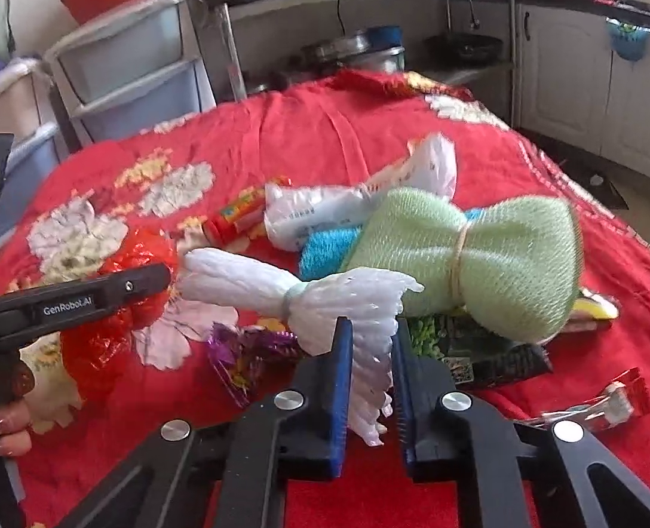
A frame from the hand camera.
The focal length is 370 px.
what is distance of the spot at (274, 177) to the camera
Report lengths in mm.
396 mm
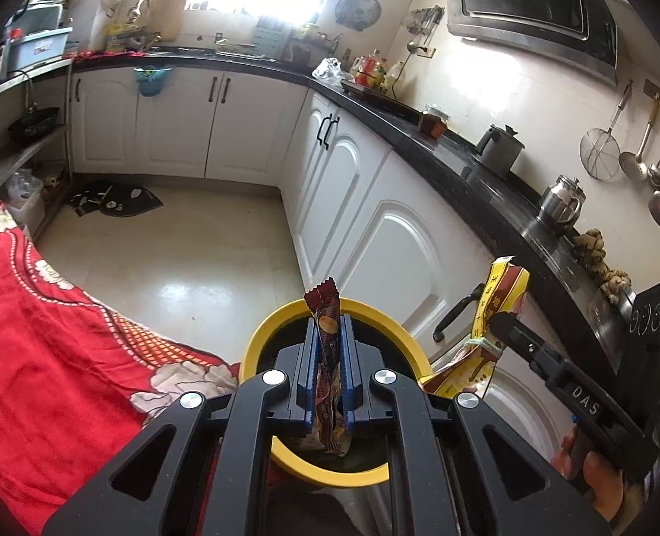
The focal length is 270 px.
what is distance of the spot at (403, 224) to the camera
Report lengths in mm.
487 mm
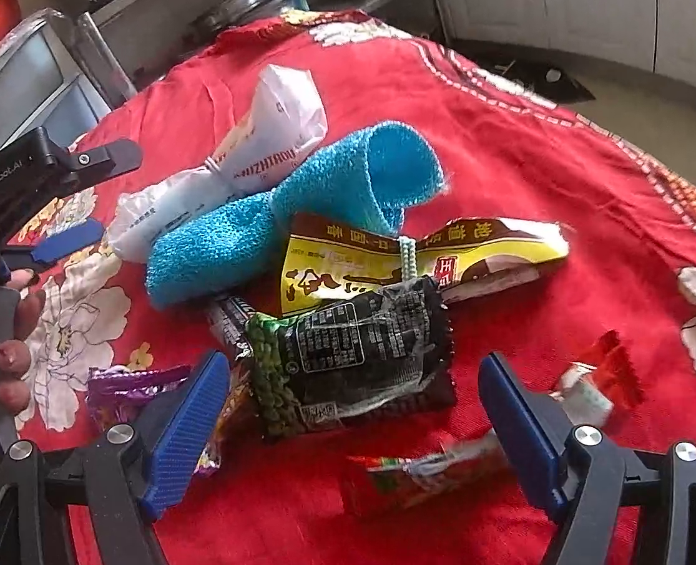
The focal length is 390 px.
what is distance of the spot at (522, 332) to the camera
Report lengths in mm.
138 mm
